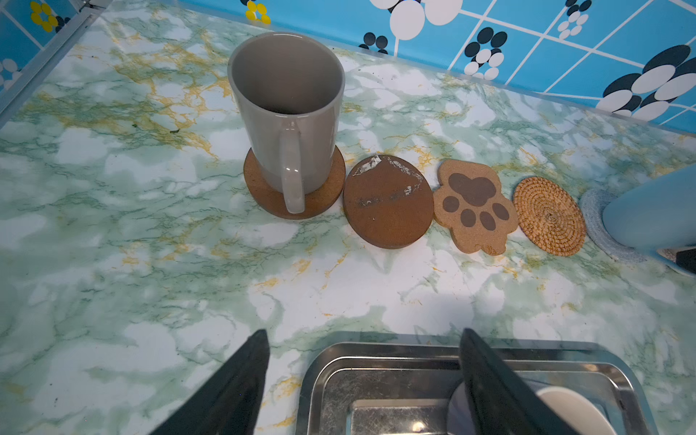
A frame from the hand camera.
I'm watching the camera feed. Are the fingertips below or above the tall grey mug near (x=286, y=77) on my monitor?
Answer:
Below
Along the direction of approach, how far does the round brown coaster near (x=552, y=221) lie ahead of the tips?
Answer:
About 216mm
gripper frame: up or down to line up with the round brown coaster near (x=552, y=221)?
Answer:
Down
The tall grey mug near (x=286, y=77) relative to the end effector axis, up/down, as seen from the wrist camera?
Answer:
Up 83mm
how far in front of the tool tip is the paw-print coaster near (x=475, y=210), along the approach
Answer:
About 206mm
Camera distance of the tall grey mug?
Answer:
About 211mm
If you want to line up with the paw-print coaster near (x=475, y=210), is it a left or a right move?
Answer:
Right
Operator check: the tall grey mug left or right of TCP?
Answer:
Left
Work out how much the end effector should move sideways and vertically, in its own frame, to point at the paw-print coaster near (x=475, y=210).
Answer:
Right 143mm; down 59mm
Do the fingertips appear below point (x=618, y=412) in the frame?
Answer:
No
